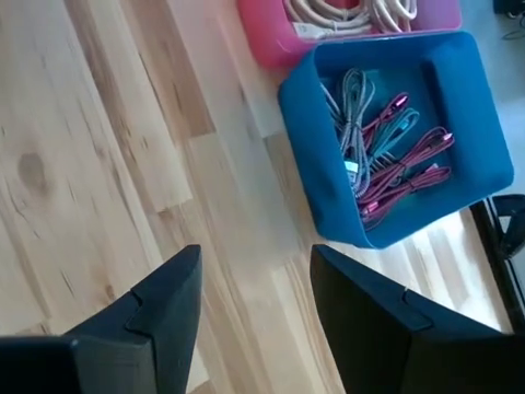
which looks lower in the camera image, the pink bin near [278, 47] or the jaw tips The jaw tips
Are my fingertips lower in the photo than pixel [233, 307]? No
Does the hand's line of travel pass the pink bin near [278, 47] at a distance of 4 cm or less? No
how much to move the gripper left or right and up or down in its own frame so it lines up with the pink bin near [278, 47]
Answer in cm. 3.4 cm right, 7.0 cm up
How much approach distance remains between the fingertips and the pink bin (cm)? 24.9 cm
